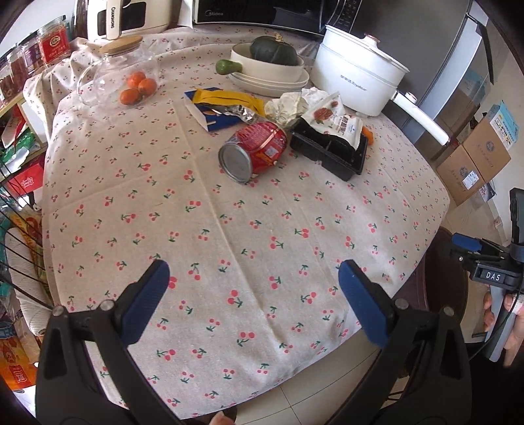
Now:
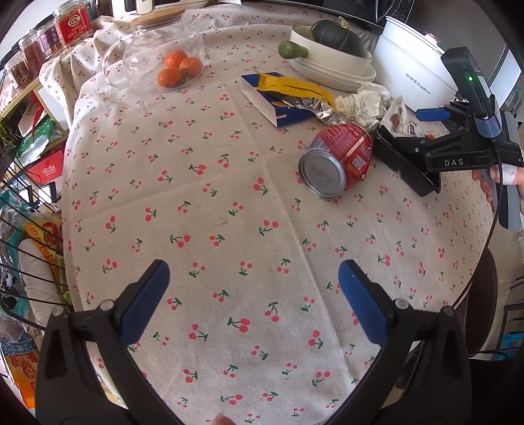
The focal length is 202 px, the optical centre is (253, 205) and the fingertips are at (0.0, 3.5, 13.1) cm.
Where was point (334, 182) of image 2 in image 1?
[245, 169]
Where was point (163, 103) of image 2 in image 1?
[123, 118]
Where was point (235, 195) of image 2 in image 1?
[170, 183]
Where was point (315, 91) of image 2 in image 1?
[242, 99]
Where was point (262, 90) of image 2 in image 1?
[196, 103]
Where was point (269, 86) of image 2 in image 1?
[201, 98]
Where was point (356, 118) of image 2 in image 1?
[276, 119]
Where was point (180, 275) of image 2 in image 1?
[126, 243]
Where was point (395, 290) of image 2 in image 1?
[318, 260]
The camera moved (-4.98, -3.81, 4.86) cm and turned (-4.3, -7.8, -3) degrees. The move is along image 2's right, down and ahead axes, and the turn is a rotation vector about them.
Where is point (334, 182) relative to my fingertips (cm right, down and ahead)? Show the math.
Same point in image 1: (245, 169)
Lens distortion: too large to triangulate
Depth ≈ 17.1 cm
Right of the camera ≈ 7.3 cm
Down from the camera ≈ -2.0 cm
From the fingertips = (right, down, depth) − fingertips = (7.3, -2.0, 17.1) − (0.0, 3.5, 13.1) = (7.3, -5.5, 4.0) cm
Would closing now pinch that exact spot? no
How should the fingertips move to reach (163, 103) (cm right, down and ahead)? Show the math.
Same point in image 1: (123, 118)
Lens distortion: too large to triangulate
Depth ≈ 23.9 cm
Right of the camera ≈ -12.7 cm
Down from the camera ≈ -14.5 cm
From the fingertips = (right, down, depth) − fingertips = (-12.7, -14.5, 23.9) − (0.0, 3.5, 13.1) = (-12.7, -18.0, 10.8) cm
Would closing now pinch that exact spot? no
